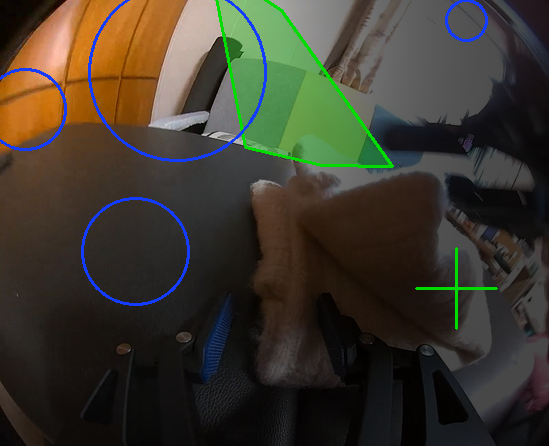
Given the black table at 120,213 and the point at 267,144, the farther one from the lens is the point at 267,144.
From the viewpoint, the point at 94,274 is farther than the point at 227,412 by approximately 1.4 inches.
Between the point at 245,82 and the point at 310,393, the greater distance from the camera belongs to the point at 245,82.
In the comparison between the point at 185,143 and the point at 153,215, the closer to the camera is the point at 153,215.
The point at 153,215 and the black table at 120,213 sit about 1.6 inches from each other.
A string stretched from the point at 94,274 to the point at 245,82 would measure 42.1 inches.
